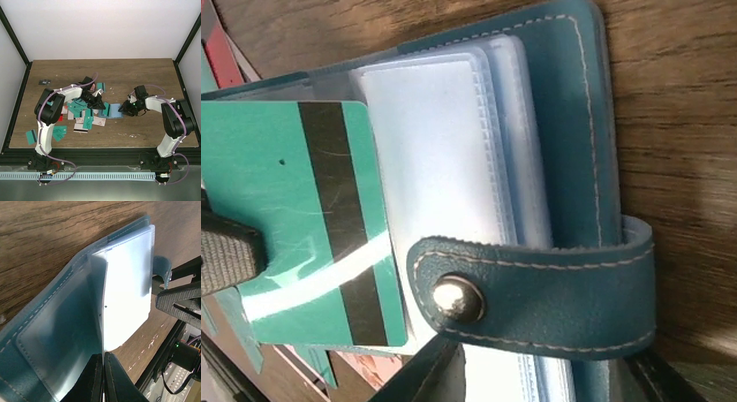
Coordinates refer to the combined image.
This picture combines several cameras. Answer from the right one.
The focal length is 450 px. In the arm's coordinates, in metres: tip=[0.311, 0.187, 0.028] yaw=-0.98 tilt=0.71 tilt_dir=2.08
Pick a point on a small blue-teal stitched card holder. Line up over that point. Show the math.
Small blue-teal stitched card holder: at (566, 118)
Where the gripper would land: (537, 360)
Offset right in the image ≈ 0.000 m
Offset up in the image ≈ 0.050 m
Image right, in the arm's axes = (cos(yaw), sin(yaw)) = (cos(-0.98), sin(-0.98)) = (0.557, -0.830)
Image up, in the arm's axes = (-sin(yaw), cos(yaw)) = (0.830, 0.557)
Move = offset right × image right + offset up × image up = 0.000 × (0.557, -0.830) + 0.050 × (0.830, 0.557) = (0.042, 0.028) m
New position = tip + move = (0.311, 0.187) + (0.042, 0.028) = (0.353, 0.215) m
Distance to move = √(0.042² + 0.028²) = 0.050 m
Lined up to begin with (within 0.02 m)? 0.050 ≥ 0.02, so no
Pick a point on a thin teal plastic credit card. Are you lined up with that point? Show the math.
Thin teal plastic credit card: at (278, 186)
Where the gripper would land: (537, 360)
Offset right in the image ≈ -0.088 m
Offset up in the image ≈ 0.022 m
Image right, in the arm's axes = (cos(yaw), sin(yaw)) = (cos(-0.98), sin(-0.98)) = (0.557, -0.830)
Image up, in the arm's axes = (-sin(yaw), cos(yaw)) = (0.830, 0.557)
Move = offset right × image right + offset up × image up = -0.088 × (0.557, -0.830) + 0.022 × (0.830, 0.557) = (-0.031, 0.085) m
New position = tip + move = (0.311, 0.187) + (-0.031, 0.085) = (0.280, 0.272) m
Distance to move = √((-0.031)² + 0.085²) = 0.090 m
Lined up (within 0.02 m)? 0.090 ≥ 0.02, so no
